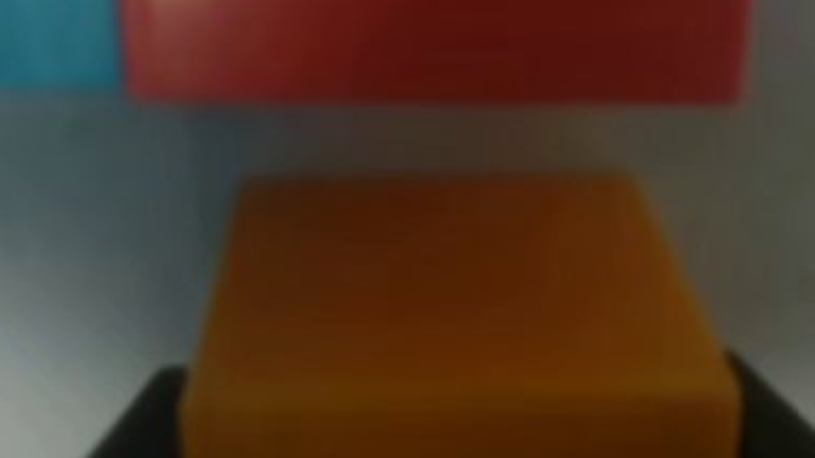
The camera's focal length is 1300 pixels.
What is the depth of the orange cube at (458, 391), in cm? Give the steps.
Real span ≈ 4.0 cm
Edge pixels: (187, 391), (736, 391)
Span in pixels = 736 − 187 = 549 px
Distance from the camera = focal length × real span / span in pixels = 1300 × 4.0 / 549 = 9.5 cm
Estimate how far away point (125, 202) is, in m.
0.13
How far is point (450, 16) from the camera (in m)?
0.08
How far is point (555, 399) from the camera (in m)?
0.10
